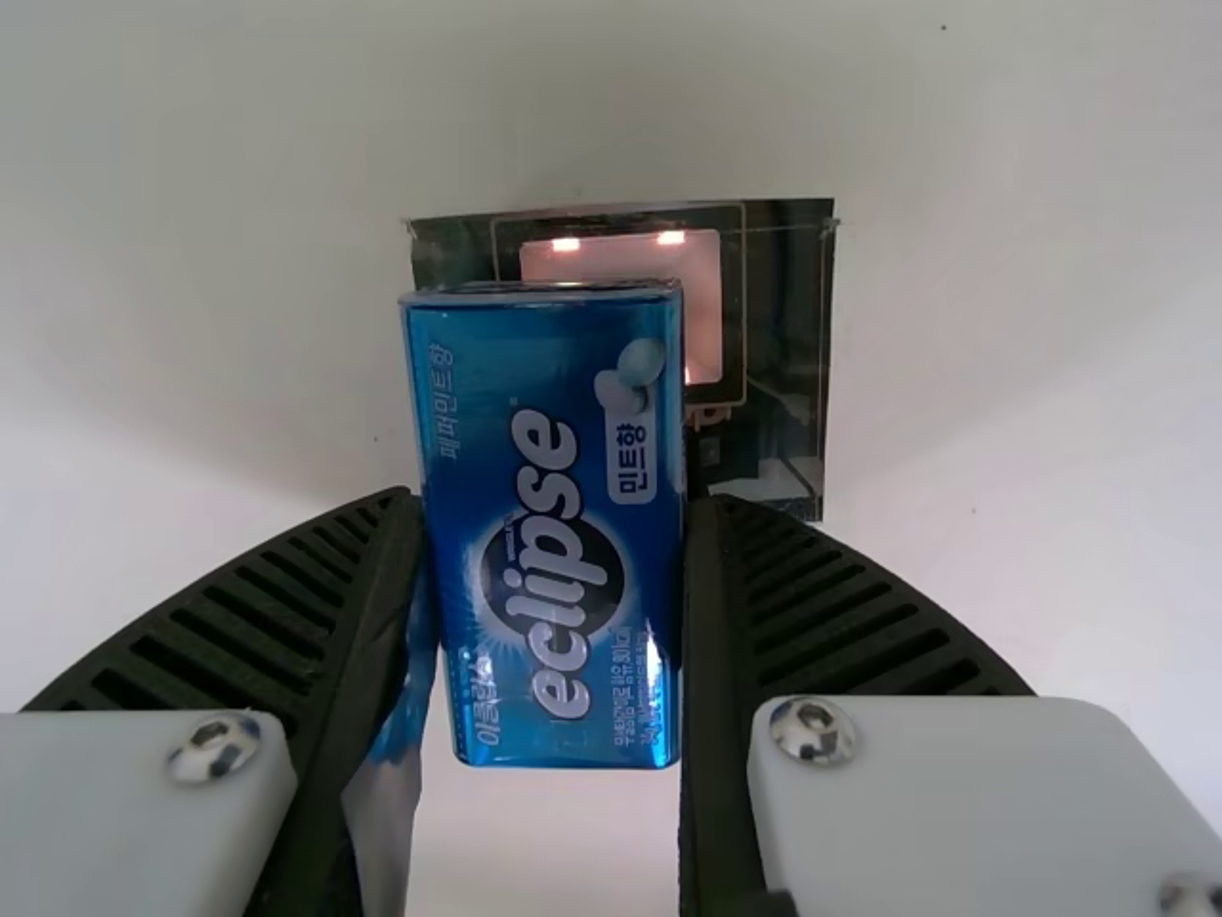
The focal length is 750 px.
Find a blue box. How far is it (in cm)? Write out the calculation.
Location: (548, 386)
Edge pixels: (427, 529), (683, 523)
Span in the image = sqrt((683 - 427)**2 + (529 - 523)**2) = 256 px
Actual span ~ 3.7 cm
Distance from the camera = focal length * actual span / span in the image = 750 * 3.7 / 256 = 10.8 cm
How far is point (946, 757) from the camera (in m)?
0.064
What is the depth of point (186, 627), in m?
0.089
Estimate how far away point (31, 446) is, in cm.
13.6
